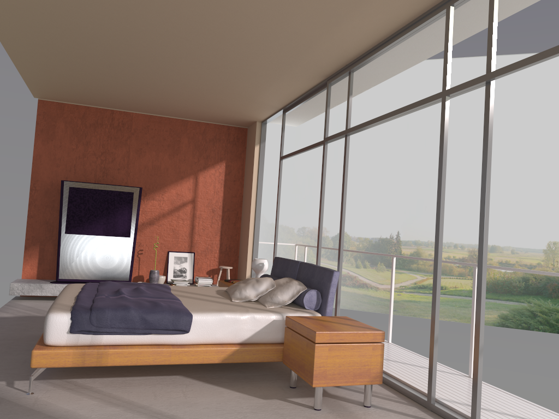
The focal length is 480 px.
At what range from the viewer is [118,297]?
414 centimetres

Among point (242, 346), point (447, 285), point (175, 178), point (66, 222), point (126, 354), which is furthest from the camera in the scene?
point (447, 285)

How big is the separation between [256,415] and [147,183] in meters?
5.74

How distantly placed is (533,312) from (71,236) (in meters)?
20.8

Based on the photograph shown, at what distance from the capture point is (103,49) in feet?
17.7

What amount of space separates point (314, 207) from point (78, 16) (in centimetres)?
2136

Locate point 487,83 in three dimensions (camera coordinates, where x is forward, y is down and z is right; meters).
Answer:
(3.35, -0.88, 1.44)

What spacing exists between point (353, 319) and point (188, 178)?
5.22 m

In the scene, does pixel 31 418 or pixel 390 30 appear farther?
pixel 390 30

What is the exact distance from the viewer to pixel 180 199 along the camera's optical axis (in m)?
8.46

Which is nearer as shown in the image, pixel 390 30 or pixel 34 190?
pixel 390 30

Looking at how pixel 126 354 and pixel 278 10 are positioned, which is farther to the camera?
pixel 278 10

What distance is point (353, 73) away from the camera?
5.38 m

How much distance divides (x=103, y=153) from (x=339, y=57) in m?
4.65

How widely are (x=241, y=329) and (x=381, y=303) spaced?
21032mm

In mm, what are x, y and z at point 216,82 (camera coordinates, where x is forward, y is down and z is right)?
(6325, -1658, -817)

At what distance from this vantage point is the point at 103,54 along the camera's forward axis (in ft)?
18.2

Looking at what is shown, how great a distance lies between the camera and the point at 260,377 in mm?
4144

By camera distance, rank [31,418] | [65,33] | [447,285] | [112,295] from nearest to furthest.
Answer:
[31,418], [112,295], [65,33], [447,285]

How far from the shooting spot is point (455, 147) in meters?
23.3

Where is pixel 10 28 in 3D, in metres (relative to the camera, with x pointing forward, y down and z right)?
(4.96, -1.86, -2.76)

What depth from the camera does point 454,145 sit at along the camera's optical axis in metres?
23.3

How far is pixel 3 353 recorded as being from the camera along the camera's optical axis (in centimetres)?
436
